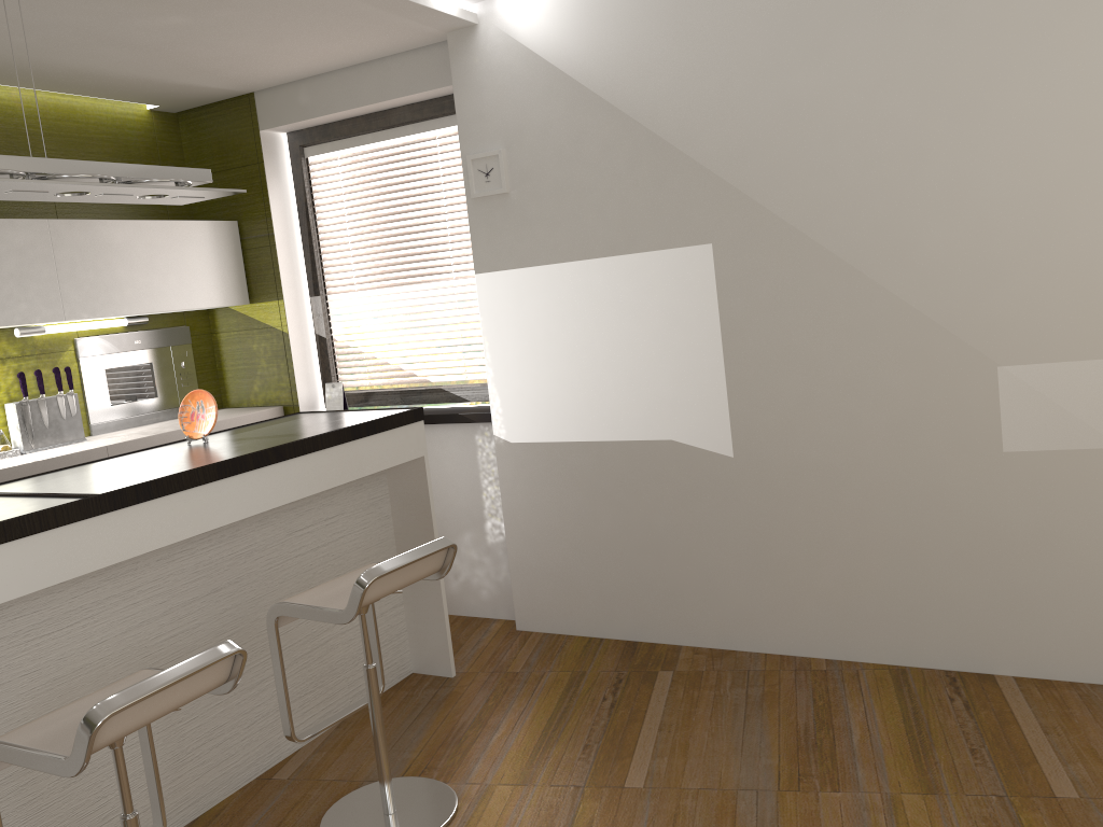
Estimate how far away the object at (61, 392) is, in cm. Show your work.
Edges: (57, 367), (65, 418)
Physical size ≈ 23.1 cm
Apparent size = √((65 - 57)² + (418 - 367)²) = 52 px
Focal length ≈ 960 px
Depth = focal length × physical size / apparent size = 960 × 23.1 / 52 = 426.5 cm
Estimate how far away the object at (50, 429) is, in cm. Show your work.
Edges: (8, 429), (81, 416)
Physical size ≈ 33.1 cm
Apparent size = √((81 - 8)² + (429 - 416)²) = 74 px
Depth = focal length × physical size / apparent size = 960 × 33.1 / 74 = 429.4 cm
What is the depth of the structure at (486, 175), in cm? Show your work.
Edges: (486, 152), (491, 195)
Physical size ≈ 18.6 cm
Apparent size = √((491 - 486)² + (195 - 152)²) = 43 px
Depth = focal length × physical size / apparent size = 960 × 18.6 / 43 = 415.3 cm
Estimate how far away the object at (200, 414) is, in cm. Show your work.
Edges: (197, 388), (197, 439)
Physical size ≈ 18.5 cm
Apparent size = 439 - 388 = 51 px
Depth = focal length × physical size / apparent size = 960 × 18.5 / 51 = 348.2 cm
